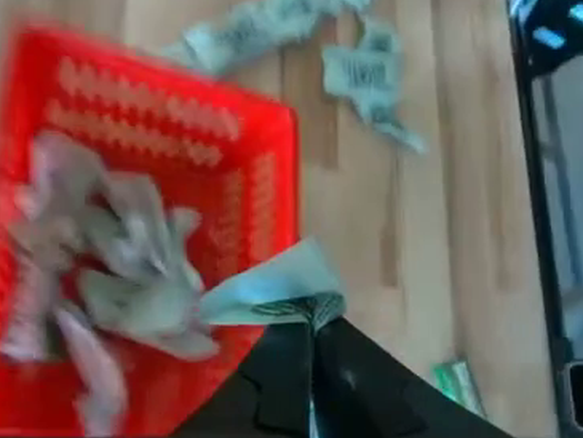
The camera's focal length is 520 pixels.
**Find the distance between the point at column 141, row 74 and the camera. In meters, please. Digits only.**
0.197

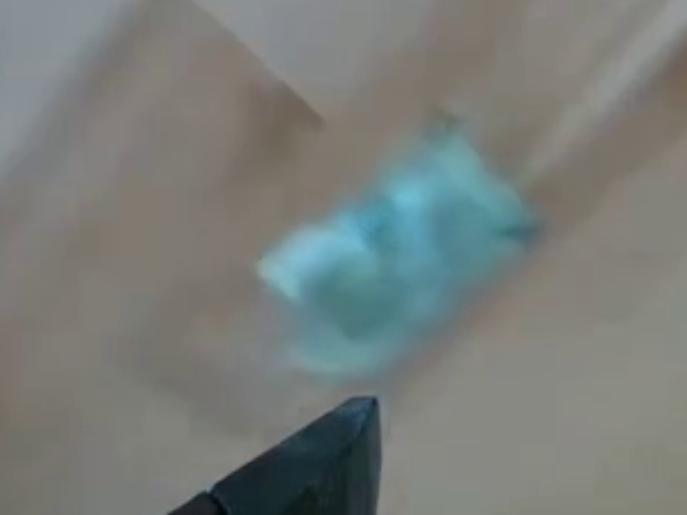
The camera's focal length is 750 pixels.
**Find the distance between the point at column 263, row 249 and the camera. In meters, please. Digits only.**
0.173

